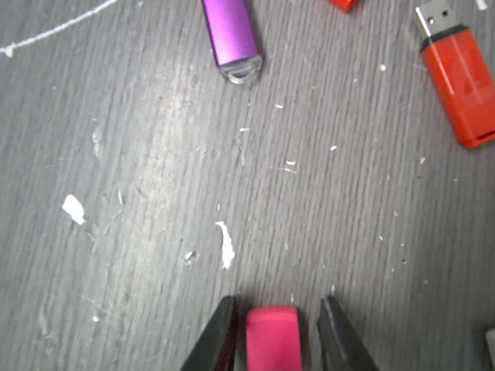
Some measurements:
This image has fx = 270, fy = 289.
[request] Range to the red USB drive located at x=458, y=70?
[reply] I'd estimate 0.096 metres.
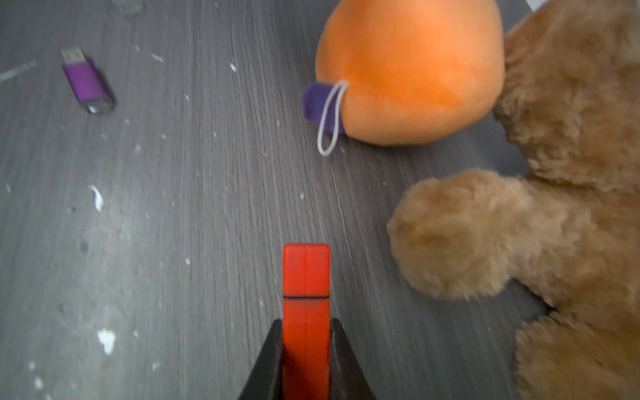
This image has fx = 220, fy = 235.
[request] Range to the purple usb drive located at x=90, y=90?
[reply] I'd estimate 0.151 metres.
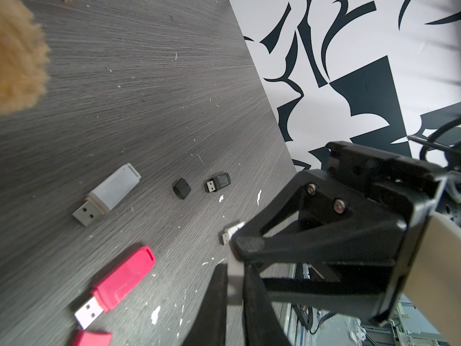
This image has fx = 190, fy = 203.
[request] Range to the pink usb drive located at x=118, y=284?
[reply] I'd estimate 0.133 metres.
